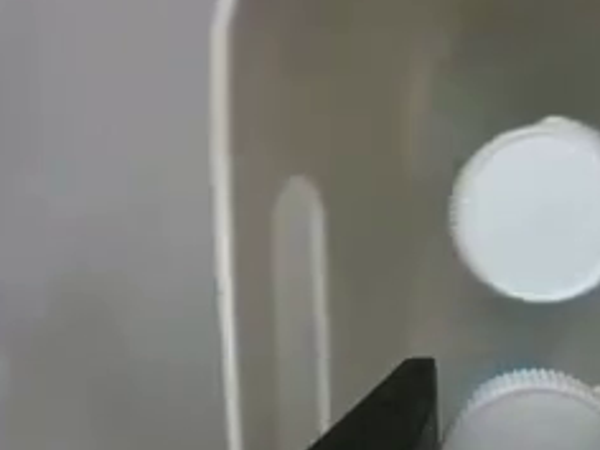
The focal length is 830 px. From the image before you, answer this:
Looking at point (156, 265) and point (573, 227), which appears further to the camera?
point (156, 265)

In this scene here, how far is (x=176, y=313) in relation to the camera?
0.734 ft

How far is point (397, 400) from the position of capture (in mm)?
91

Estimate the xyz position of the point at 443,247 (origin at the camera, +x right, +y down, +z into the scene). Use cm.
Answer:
(3.5, 0.5, 19.6)

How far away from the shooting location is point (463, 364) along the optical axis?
198mm

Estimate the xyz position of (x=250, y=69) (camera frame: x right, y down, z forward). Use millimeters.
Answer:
(-7, -23, 129)

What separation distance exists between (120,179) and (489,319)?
0.101 metres

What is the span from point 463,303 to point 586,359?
0.032m

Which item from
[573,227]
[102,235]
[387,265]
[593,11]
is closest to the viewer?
[573,227]

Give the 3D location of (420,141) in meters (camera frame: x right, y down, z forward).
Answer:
(0.029, -0.020, 0.195)

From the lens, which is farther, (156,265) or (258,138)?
(156,265)

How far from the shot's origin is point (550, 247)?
0.128 m

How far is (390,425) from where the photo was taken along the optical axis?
0.274 ft

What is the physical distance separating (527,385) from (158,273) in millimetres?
142

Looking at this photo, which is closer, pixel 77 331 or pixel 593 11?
pixel 593 11

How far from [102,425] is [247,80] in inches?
5.48

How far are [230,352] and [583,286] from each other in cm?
5.6

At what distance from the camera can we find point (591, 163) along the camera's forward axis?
4.94 inches

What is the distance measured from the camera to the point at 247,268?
0.132m

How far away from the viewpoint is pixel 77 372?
236 millimetres

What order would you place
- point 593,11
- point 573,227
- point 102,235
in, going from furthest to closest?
point 102,235
point 593,11
point 573,227

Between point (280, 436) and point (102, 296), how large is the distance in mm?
97

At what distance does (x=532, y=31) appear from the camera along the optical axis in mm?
182
